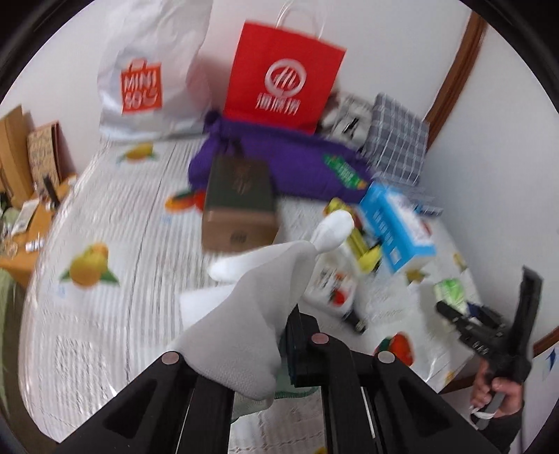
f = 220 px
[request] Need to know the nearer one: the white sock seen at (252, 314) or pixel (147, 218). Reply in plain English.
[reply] The white sock seen at (252, 314), I think.
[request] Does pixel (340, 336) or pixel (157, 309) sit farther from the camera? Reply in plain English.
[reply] My answer is pixel (340, 336).
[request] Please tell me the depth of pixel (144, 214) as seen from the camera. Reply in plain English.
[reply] I'd estimate 0.25 m.
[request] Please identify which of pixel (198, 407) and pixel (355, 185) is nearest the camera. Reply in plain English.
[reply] Pixel (198, 407), I think.
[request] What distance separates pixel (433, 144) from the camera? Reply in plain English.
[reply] 0.61 m.
